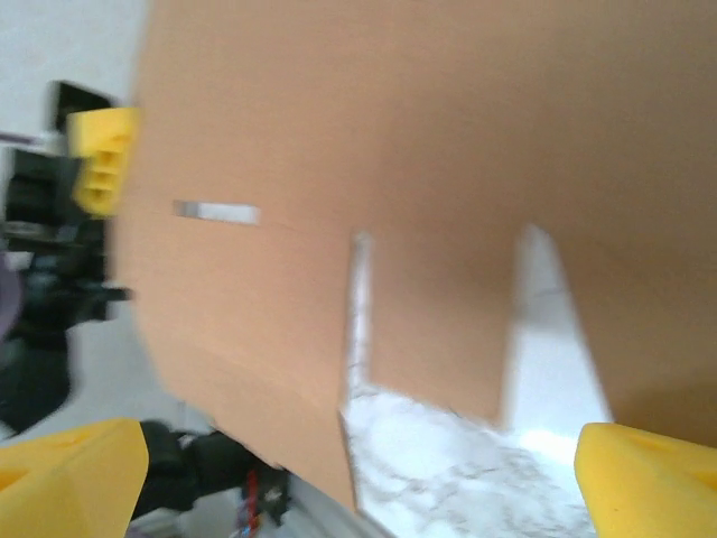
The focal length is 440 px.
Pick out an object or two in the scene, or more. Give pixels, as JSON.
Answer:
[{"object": "blurred paper box", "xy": [370, 136]}]

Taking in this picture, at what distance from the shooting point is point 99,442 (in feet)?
0.258

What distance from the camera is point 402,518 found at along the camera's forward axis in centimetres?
30.3

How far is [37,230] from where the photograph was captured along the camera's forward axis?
0.268m

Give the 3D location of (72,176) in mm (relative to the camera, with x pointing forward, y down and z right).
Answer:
(249, -55, -163)

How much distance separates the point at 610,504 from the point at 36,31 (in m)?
0.817

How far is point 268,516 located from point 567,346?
0.384 metres

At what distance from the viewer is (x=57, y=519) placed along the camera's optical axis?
0.225 feet

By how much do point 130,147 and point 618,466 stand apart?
0.263m

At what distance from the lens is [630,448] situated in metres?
0.077

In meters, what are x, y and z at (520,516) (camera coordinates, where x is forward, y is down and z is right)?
(0.229, 0.127, 0.085)

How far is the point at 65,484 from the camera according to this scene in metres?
0.070

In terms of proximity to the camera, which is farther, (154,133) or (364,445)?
(364,445)

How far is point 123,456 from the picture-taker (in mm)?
86

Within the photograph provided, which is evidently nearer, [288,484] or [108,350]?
[288,484]

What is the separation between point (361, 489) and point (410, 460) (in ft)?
0.226

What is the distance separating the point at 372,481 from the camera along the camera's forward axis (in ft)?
1.082

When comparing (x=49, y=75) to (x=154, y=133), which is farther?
(x=49, y=75)
